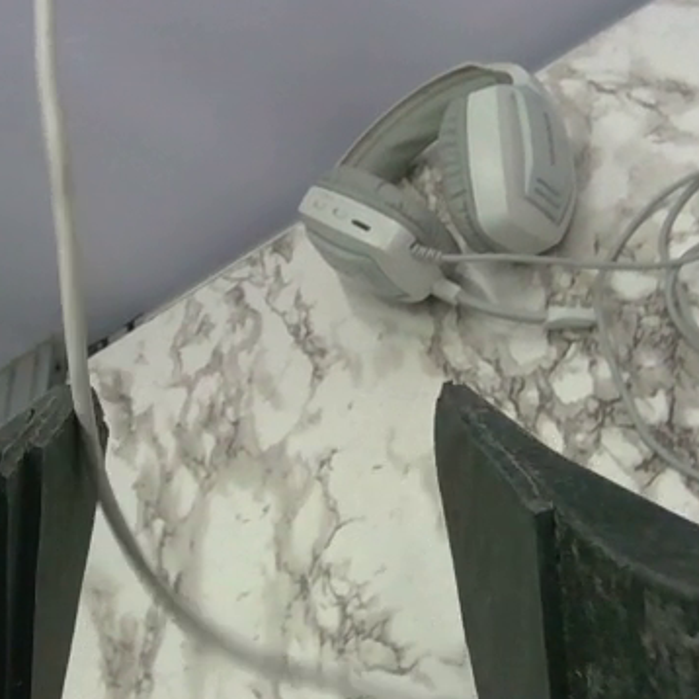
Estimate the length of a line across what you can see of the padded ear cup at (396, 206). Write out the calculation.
Real size: about 9.1 cm
Endpoints: (333, 170), (456, 242)
Size in the image = sqrt((456 - 333)^2 + (242 - 170)^2) = 143 px
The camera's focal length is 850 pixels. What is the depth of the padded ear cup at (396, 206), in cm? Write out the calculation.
Depth = focal length * real size / size in the image = 850 * 9.1 / 143 = 54.1 cm
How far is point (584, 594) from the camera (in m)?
0.068
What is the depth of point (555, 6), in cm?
70.0
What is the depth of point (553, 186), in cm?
49.4
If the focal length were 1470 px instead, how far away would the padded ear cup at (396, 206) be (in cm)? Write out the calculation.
Depth = focal length * real size / size in the image = 1470 * 9.1 / 143 = 93.5 cm
